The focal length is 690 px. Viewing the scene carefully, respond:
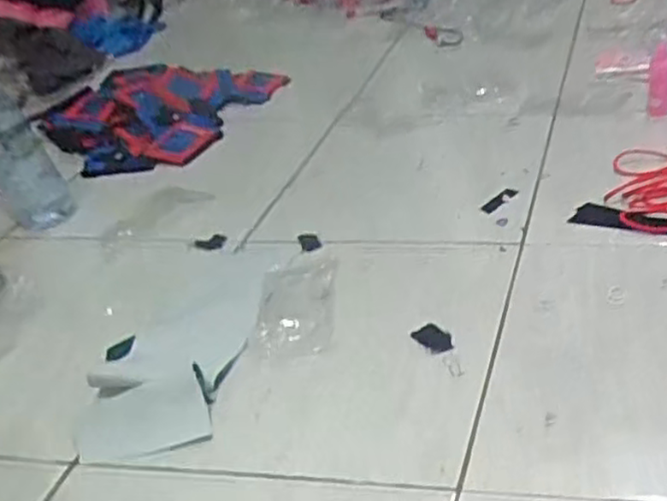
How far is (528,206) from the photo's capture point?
3.153ft

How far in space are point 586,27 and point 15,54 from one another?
112.5 centimetres

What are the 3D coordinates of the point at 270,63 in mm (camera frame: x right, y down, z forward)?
(-124, -429, 1854)

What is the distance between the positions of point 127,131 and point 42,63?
0.400 m

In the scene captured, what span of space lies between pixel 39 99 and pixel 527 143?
35.98 inches

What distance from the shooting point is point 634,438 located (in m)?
0.580

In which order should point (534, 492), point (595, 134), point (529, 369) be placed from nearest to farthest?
1. point (534, 492)
2. point (529, 369)
3. point (595, 134)

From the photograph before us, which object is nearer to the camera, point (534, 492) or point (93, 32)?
point (534, 492)

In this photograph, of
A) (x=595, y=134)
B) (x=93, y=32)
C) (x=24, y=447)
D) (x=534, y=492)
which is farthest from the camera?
(x=93, y=32)

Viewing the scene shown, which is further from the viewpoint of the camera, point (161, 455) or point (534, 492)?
point (161, 455)

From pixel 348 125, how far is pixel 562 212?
17.41 inches

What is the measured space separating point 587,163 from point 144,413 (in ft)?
2.205

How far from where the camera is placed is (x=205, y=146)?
128.8 centimetres

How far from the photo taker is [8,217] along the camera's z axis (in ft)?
4.040

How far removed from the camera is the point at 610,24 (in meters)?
1.435

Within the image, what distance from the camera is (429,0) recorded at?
1.852m

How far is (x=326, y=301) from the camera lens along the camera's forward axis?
866mm

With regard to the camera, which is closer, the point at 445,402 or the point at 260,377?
the point at 445,402

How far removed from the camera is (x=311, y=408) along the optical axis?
0.717 metres

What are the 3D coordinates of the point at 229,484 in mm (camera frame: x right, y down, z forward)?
(-96, 223, 668)

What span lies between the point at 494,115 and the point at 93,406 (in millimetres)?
791

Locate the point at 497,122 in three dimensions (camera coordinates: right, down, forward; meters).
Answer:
(0.288, -0.220, 1.221)

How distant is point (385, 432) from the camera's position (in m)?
0.674
